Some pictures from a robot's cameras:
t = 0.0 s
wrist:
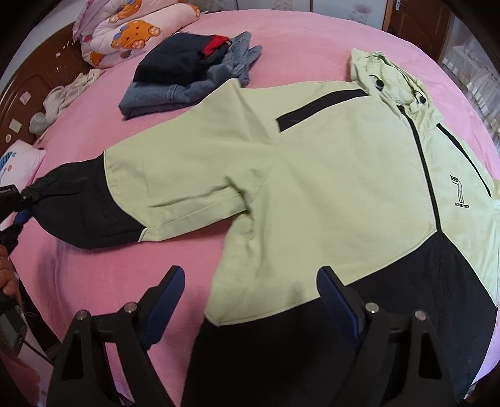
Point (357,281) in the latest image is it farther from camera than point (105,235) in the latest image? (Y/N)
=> N
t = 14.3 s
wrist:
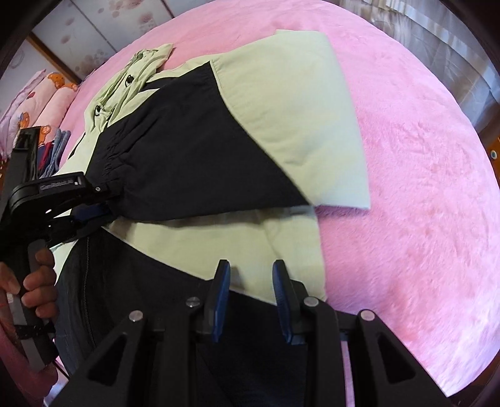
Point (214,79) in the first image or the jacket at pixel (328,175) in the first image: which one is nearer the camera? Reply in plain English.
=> That's the jacket at pixel (328,175) in the first image.
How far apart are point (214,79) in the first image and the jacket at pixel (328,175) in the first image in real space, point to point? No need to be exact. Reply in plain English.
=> They're about 235 millimeters apart.
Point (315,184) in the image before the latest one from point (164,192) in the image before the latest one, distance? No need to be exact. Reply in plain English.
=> Just about 165 millimeters.
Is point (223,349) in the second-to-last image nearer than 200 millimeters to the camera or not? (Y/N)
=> Y
